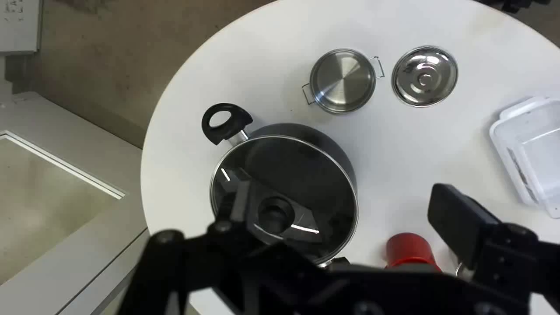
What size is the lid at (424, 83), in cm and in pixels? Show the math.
Real size ~ 9.2 cm
Edges: (424, 46), (424, 106)
Size in pixels = 106 - 46 = 60 px
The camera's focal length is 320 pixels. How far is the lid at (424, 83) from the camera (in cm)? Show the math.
Depth = focal length * real size / size in pixels = 320 * 9.2 / 60 = 49.1 cm
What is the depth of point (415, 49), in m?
0.49
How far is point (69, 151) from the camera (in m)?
1.36
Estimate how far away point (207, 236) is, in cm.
11.3
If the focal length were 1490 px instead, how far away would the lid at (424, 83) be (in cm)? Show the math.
Depth = focal length * real size / size in pixels = 1490 * 9.2 / 60 = 228.5 cm
